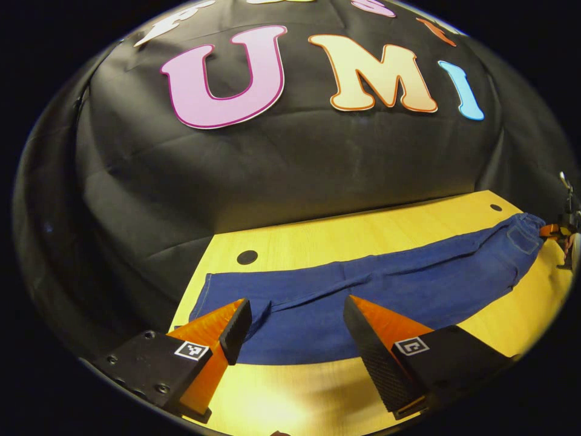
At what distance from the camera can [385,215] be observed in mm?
503

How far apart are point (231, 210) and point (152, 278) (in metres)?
0.470

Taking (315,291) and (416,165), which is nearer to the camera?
(315,291)

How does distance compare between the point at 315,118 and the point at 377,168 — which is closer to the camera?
the point at 315,118

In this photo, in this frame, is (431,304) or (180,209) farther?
(180,209)

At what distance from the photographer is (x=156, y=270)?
581 mm

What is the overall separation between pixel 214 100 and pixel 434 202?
2.302 ft

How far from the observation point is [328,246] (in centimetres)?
44.5

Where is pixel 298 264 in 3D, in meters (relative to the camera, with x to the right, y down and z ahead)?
(0.016, 0.114, 0.408)

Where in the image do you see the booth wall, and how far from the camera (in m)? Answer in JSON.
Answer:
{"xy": [284, 169], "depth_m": 0.436}

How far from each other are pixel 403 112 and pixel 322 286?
19.38 inches

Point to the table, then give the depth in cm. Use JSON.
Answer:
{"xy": [333, 232], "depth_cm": 48.7}

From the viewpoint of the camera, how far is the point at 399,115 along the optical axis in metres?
0.356

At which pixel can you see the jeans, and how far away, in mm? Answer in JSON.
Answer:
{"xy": [393, 285], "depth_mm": 290}

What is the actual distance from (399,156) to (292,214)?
1.123 feet

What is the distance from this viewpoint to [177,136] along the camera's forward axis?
13.83 inches

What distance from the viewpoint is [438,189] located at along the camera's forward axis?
496mm

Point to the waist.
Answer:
(523,232)

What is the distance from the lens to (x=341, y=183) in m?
0.469

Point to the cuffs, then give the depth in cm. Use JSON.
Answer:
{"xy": [205, 292], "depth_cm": 36.1}

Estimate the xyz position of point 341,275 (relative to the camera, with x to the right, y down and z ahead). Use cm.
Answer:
(9.8, 12.5, 34.8)

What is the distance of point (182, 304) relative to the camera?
1.105 feet
